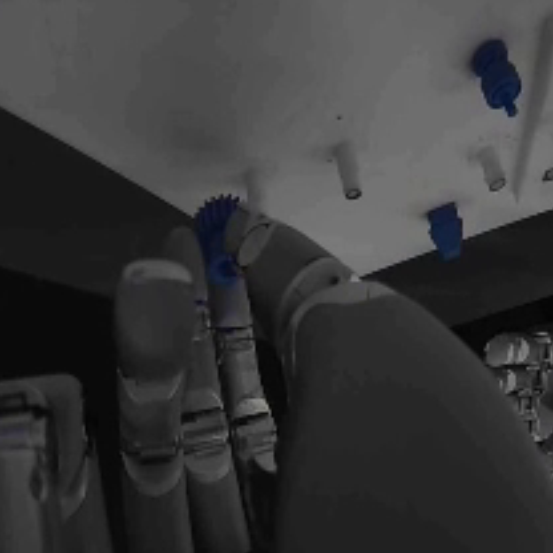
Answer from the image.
(1) Which of these two is further from the camera: the point at (421, 171), the point at (354, 67)?
Solution: The point at (421, 171), by depth.
(2) Which of these two is further from the camera: the point at (73, 283), the point at (35, 81)?
Solution: The point at (73, 283), by depth.
(3) What's the camera depth reading for the point at (349, 83) in mm?
Solution: It's roughly 118 mm from the lens.
(4) What is the distance between the camera and the point at (509, 41) in mm?
Solution: The point at (509, 41) sits about 102 mm away.
